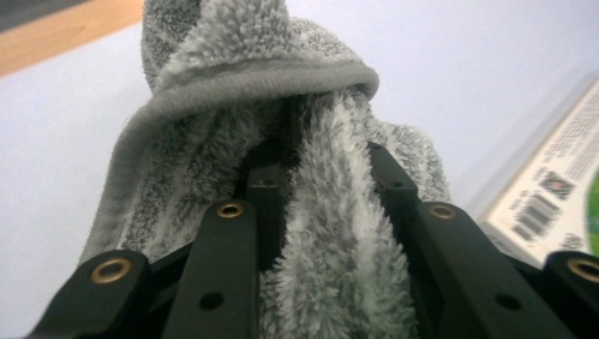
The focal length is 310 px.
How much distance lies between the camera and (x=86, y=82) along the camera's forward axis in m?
0.24

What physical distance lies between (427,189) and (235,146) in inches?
2.61

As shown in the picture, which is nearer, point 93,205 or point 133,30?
point 93,205

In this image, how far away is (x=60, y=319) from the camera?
0.05 metres

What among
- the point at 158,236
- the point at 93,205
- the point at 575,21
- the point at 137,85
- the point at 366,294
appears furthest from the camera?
the point at 575,21

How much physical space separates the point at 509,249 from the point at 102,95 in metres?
0.29

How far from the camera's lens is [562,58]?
0.789 feet

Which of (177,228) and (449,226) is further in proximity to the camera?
(177,228)

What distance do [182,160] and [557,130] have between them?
243 mm

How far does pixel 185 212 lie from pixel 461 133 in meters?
0.19

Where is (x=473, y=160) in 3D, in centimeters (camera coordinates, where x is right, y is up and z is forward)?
(11.4, 0.6, 20.0)

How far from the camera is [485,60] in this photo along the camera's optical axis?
0.24m

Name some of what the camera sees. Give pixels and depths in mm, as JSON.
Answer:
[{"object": "white board book", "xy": [558, 198], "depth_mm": 187}]

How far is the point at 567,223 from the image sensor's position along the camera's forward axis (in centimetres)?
18.0

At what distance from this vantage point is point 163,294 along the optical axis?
0.208ft

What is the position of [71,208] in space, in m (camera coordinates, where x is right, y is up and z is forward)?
(-0.143, -0.024, 0.190)

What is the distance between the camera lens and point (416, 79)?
0.23 m

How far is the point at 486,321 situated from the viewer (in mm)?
46
